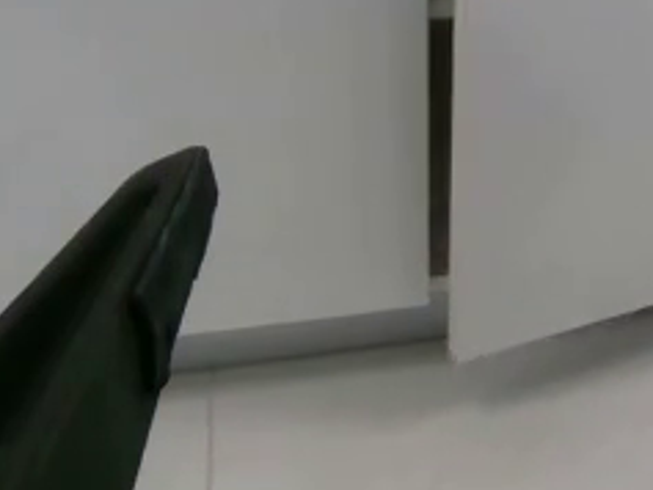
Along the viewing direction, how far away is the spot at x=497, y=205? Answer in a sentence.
The camera sees the spot at x=497, y=205 at a depth of 0.726 meters.
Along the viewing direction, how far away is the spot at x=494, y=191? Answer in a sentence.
The camera sees the spot at x=494, y=191 at a depth of 0.718 meters.
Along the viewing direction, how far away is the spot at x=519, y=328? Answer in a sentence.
The camera sees the spot at x=519, y=328 at a depth of 0.824 meters.
